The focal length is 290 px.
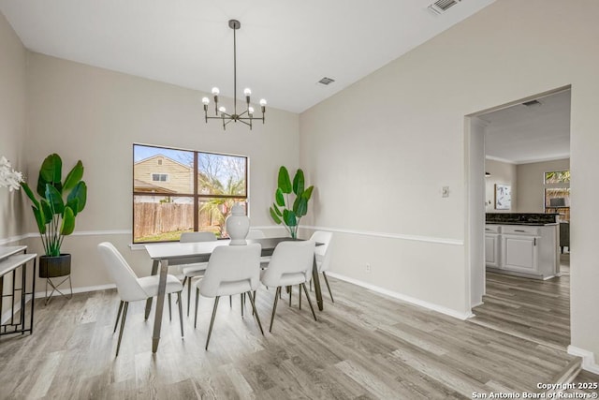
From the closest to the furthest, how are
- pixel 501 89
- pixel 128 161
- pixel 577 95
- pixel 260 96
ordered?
pixel 577 95 < pixel 501 89 < pixel 128 161 < pixel 260 96

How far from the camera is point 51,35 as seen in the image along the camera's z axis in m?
3.30

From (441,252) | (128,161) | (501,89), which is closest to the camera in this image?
(501,89)

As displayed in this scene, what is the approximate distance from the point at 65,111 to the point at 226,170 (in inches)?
92.2

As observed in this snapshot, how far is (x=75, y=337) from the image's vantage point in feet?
8.43

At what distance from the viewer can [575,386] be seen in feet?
6.39

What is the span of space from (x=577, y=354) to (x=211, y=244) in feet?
11.2

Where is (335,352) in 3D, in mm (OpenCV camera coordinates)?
(291, 1233, 2326)

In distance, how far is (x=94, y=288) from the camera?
399 centimetres

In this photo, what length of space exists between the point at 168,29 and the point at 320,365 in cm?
364

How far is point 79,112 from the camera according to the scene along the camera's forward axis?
12.9 feet

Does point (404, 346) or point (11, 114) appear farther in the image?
point (11, 114)

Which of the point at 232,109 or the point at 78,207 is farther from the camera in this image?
the point at 232,109

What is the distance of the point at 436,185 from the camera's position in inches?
131

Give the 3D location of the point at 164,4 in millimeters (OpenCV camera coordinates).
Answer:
(-1308, -1892, 2785)

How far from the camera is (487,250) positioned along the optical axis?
527cm

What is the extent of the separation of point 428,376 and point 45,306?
13.4ft

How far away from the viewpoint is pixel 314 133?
5484 millimetres

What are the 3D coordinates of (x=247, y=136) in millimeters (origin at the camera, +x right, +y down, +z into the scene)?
(-956, -1172, 5301)

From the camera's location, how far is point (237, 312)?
3193 millimetres

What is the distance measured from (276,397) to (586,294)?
244cm

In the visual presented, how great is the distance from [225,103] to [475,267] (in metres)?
4.53

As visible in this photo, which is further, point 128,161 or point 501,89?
point 128,161
